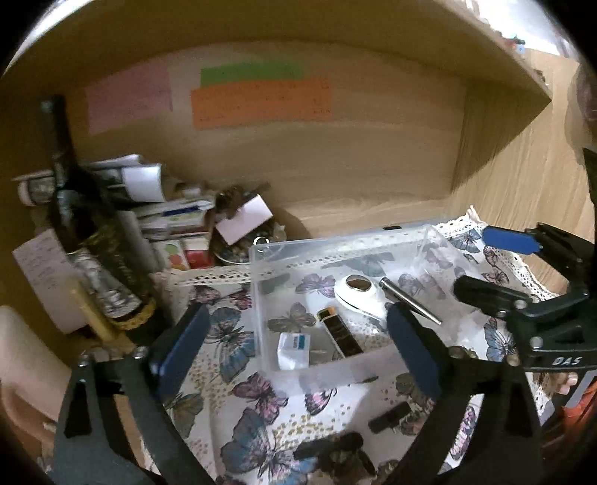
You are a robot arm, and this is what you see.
distance from camera to point (237, 56)?
A. 47.2 cm
B. 22.8 cm
C. 11.0 cm

B.

Estimate how far from the lens point (363, 262) is.
A. 17.3 cm
B. 8.7 cm
C. 34.2 cm

C.

Tell me if point (424, 397) is nearer to the camera than 9 cm.
A. No
B. Yes

A.

what is distance of point (412, 95) to the camera
A. 14.5 cm
B. 31.3 cm

B.

If I'm looking through this camera, how far away is point (346, 256)?
A. 35.5 cm
B. 23.2 cm

A.

point (199, 116) further than 10 cm from cam
A. Yes
B. No

A.

Kindly provide the distance between point (199, 116) and point (363, 262).
A. 32.5 cm
B. 51.8 cm

A.

